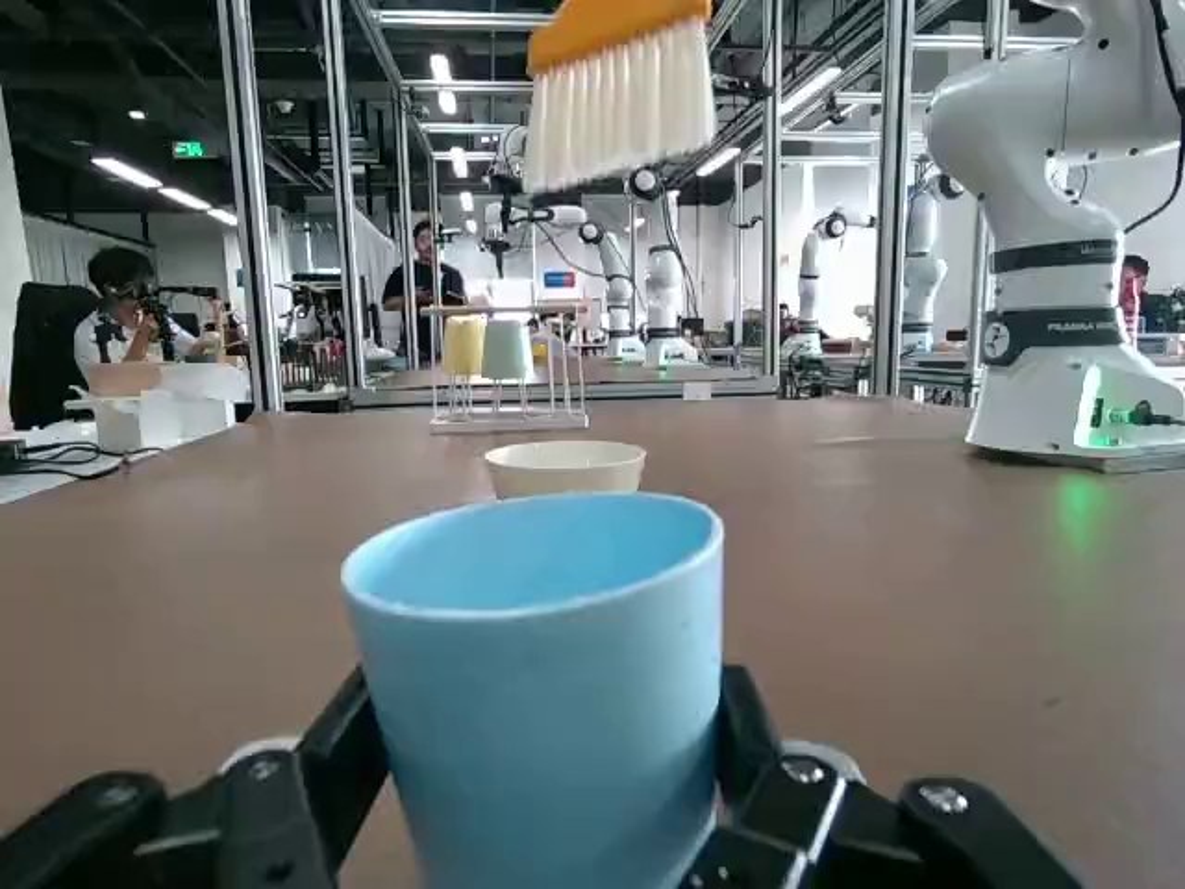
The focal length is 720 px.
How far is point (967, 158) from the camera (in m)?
0.719
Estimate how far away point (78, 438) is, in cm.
101.9
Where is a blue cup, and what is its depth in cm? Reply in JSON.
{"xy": [537, 634], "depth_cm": 10.1}
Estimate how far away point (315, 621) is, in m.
0.345
